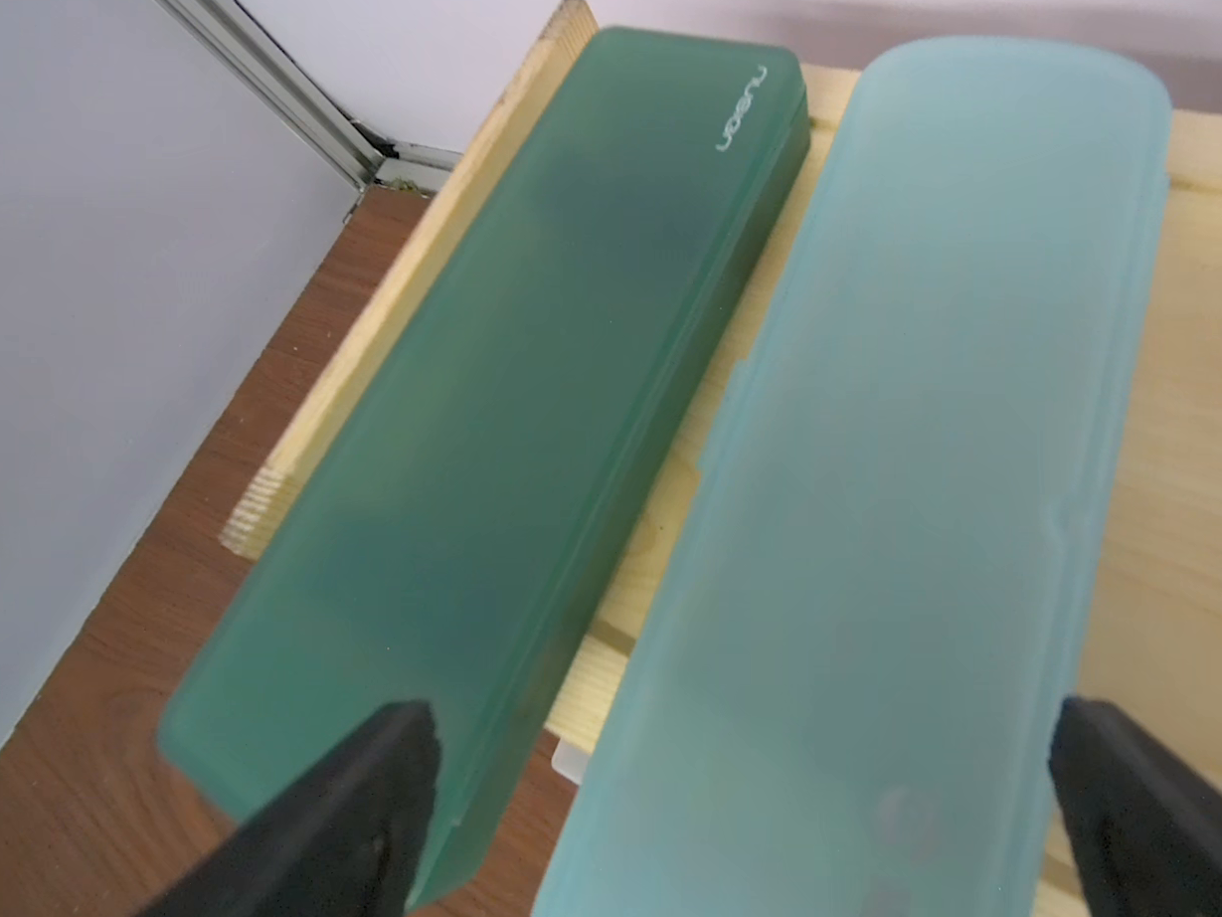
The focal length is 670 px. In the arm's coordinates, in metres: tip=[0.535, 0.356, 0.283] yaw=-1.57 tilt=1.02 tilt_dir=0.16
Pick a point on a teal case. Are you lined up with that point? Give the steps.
Teal case: at (816, 800)
Spot straight below the gripper: (753, 752)
Error right in the image ≈ 0.011 m
Error up in the image ≈ -0.007 m
Image right, in the arm's axes = (cos(yaw), sin(yaw)) = (cos(-1.57), sin(-1.57)) = (0.001, -1.000)
Image up, in the arm's axes = (-sin(yaw), cos(yaw)) = (1.000, 0.001)
Move = error right × image right + error up × image up = 0.011 × (0.001, -1.000) + (-0.007) × (1.000, 0.001) = (-0.007, -0.011) m
Goal = tip + move = (0.535, 0.356) + (-0.007, -0.011) = (0.528, 0.345) m
Distance to move = √((-0.007)² + (-0.011)²) = 0.013 m
Lined up (within 0.02 m)? 0.013 < 0.02, so yes
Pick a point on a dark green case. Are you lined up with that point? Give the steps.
Dark green case: at (432, 576)
Spot straight below the gripper: (753, 752)
Error right in the image ≈ -0.067 m
Error up in the image ≈ 0.030 m
Image right, in the arm's axes = (cos(yaw), sin(yaw)) = (cos(-1.57), sin(-1.57)) = (0.001, -1.000)
Image up, in the arm's axes = (-sin(yaw), cos(yaw)) = (1.000, 0.001)
Move = error right × image right + error up × image up = -0.067 × (0.001, -1.000) + 0.030 × (1.000, 0.001) = (0.030, 0.067) m
Goal = tip + move = (0.535, 0.356) + (0.030, 0.067) = (0.565, 0.423) m
Distance to move = √(0.030² + 0.067²) = 0.073 m
Lined up (within 0.02 m)? 0.073 ≥ 0.02, so no
